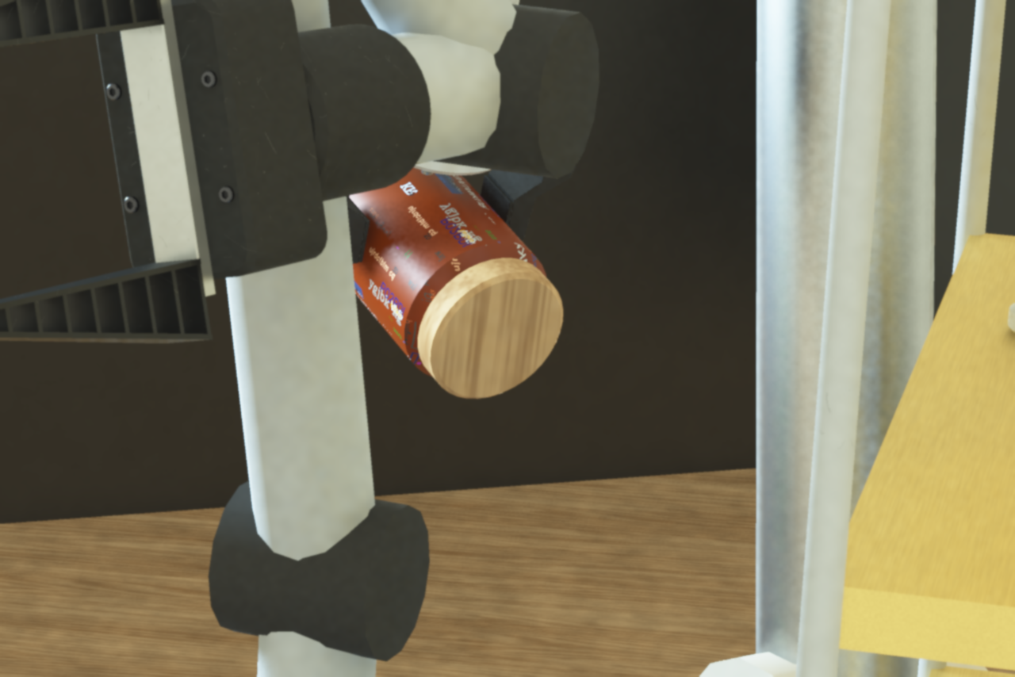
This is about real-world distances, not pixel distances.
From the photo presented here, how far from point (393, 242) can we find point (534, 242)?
3302mm

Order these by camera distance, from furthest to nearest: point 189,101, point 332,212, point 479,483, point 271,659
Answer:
point 479,483, point 271,659, point 332,212, point 189,101

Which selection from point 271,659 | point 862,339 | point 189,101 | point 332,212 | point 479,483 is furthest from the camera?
point 479,483

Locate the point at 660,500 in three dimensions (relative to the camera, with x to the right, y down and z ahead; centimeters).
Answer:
(21.4, 22.7, 476.3)

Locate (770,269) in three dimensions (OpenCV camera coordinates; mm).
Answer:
(93, -24, 1198)

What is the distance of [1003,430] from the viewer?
0.905 metres

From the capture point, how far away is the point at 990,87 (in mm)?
1111

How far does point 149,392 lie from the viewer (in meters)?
4.552

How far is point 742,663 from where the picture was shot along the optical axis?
1.215 meters

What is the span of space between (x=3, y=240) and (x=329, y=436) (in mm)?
3321

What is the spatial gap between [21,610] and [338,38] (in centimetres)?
323.2

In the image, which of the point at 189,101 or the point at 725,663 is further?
the point at 725,663

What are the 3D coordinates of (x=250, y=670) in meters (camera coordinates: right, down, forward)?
(-0.306, 0.395, 4.049)

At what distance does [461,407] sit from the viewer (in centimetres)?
473.0

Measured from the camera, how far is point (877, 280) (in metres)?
1.183

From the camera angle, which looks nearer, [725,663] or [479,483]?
[725,663]

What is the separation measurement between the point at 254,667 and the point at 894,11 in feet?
9.734

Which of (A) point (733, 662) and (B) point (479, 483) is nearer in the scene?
(A) point (733, 662)

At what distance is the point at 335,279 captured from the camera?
1.133 m

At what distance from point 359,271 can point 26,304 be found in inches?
19.10

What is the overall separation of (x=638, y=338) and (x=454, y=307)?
3.437 meters

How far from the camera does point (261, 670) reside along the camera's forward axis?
1207mm

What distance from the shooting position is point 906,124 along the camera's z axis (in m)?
1.178
